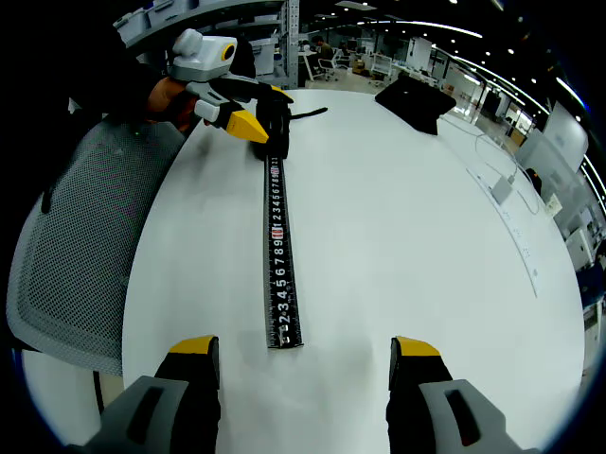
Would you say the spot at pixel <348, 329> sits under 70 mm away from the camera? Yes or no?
no
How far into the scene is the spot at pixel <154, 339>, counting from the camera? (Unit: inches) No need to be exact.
5
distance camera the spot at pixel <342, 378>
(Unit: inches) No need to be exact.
5
